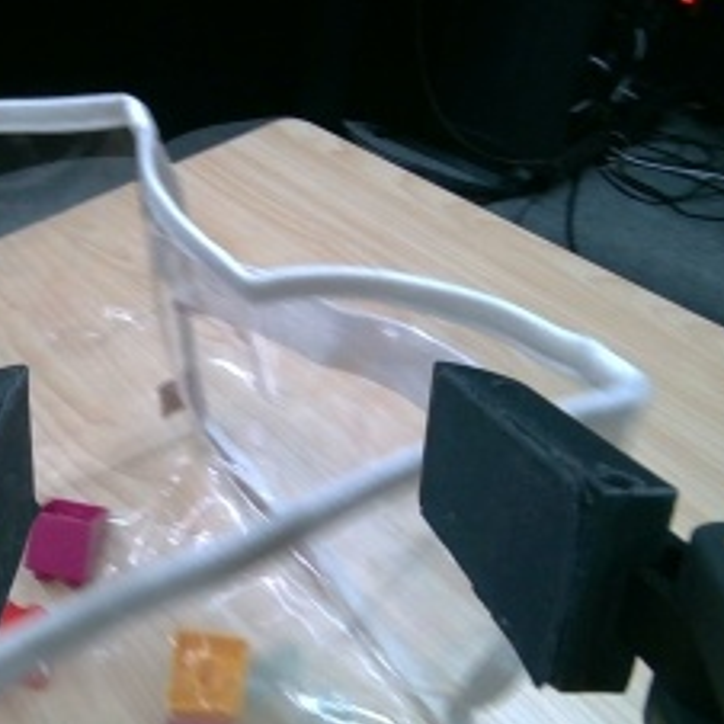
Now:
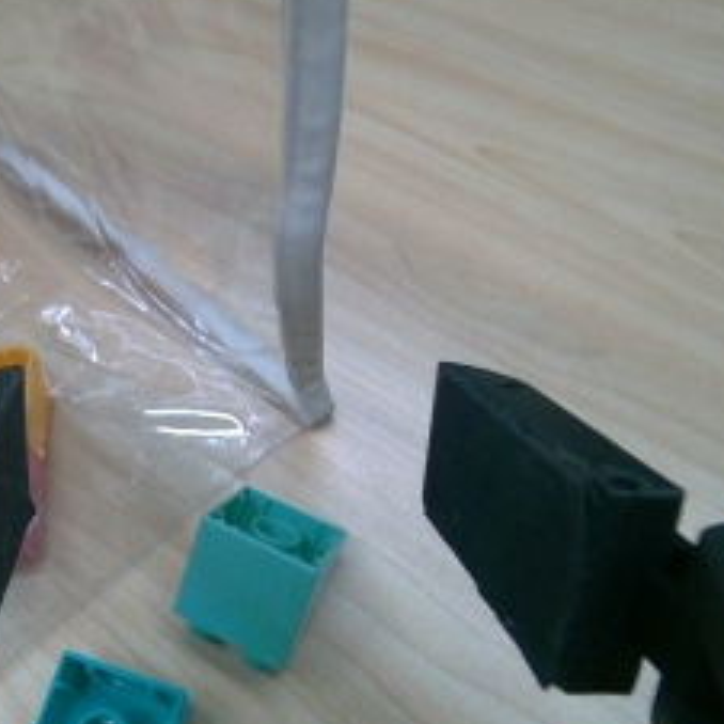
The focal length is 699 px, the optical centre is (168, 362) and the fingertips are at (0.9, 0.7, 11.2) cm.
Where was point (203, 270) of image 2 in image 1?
[379, 588]
